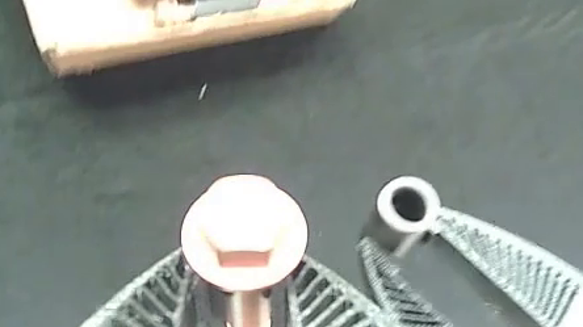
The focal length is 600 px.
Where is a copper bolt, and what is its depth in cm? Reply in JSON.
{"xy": [243, 233], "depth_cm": 10.4}
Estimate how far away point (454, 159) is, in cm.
35.7
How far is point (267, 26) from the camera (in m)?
0.32
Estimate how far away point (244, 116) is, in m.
0.32
